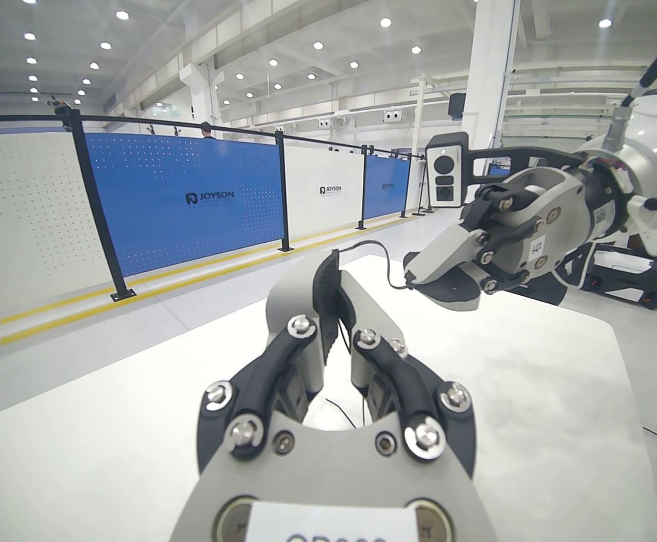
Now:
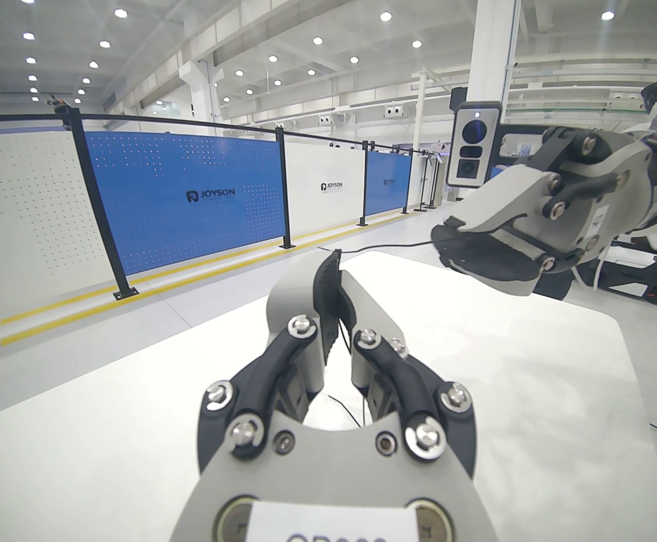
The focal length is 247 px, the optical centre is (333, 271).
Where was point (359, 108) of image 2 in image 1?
[358, 112]
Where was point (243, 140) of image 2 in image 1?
[242, 144]
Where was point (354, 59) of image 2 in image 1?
[354, 64]
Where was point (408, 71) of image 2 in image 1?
[407, 76]
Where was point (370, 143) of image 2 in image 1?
[369, 148]
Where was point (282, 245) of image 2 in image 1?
[281, 248]
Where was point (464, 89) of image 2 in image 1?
[462, 95]
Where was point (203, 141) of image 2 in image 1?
[203, 144]
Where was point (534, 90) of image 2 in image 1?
[532, 96]
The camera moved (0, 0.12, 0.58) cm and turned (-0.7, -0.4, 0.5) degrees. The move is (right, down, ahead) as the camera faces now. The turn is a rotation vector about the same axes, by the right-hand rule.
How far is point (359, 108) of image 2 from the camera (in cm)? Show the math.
In image 1: (358, 112)
Lens distortion: small
Corrected for the turn = (358, 112) rotated by (0.7, 0.4, -0.5) degrees = (359, 107)
Shift in y = 107 - 108 = -1 px, too small to triangulate
Depth by eye ~ 512.1 cm
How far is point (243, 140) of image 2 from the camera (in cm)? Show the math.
In image 1: (242, 144)
Lens distortion: small
Corrected for the turn = (242, 144) rotated by (0.7, 0.4, -0.5) degrees = (242, 141)
Shift in x = 242 - 243 = -1 px, too small to triangulate
Depth by eye ~ 200.9 cm
